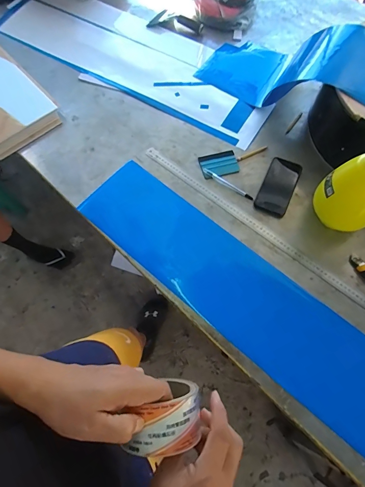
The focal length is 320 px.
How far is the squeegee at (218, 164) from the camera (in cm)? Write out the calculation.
Edges: (200, 169), (237, 161)
Real span across the view: about 10.0 cm
Apparent span = sqrt((237 - 200)^2 + (169 - 161)^2) = 38 px
Distance from the camera = focal length * real span / apparent span = 320 * 10.0 / 38 = 84.2 cm
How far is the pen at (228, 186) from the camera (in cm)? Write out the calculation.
Edges: (203, 169), (252, 200)
Real span across the view: about 15.1 cm
Apparent span = sqrt((252 - 203)^2 + (200 - 169)^2) = 58 px
Distance from the camera = focal length * real span / apparent span = 320 * 15.1 / 58 = 83.3 cm
